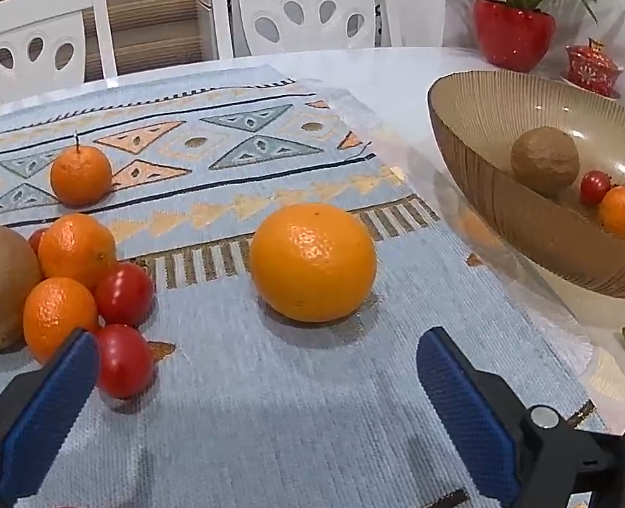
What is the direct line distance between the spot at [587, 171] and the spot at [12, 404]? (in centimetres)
41.6
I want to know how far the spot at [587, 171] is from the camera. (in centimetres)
31.3
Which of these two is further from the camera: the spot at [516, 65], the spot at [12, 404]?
spot at [516, 65]
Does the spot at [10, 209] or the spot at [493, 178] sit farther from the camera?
spot at [10, 209]
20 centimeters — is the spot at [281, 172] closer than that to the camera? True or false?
false
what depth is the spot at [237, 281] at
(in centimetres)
20.9
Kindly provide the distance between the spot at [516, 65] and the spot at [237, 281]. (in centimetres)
65.7
